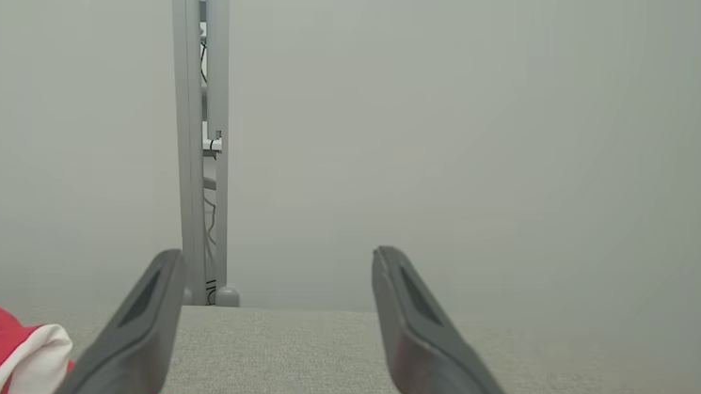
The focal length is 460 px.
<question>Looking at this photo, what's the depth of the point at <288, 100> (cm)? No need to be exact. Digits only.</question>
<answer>67</answer>
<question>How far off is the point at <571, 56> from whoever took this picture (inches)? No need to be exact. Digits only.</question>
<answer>28</answer>
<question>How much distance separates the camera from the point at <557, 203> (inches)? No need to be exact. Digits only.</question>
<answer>31</answer>
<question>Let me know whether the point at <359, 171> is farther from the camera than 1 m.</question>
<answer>no</answer>
